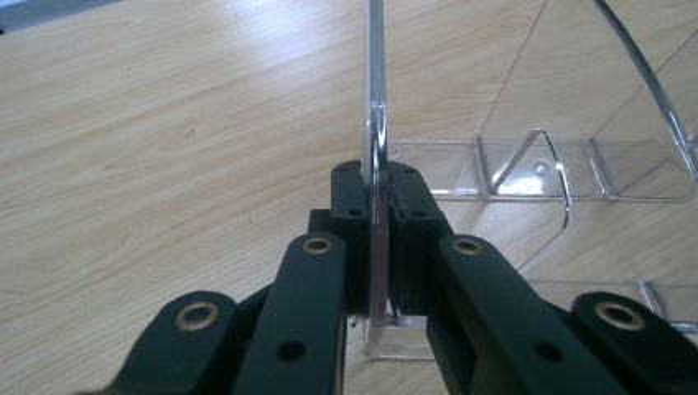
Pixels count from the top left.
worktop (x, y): (x=165, y=124)
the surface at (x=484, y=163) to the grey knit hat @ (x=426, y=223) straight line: Not visible.
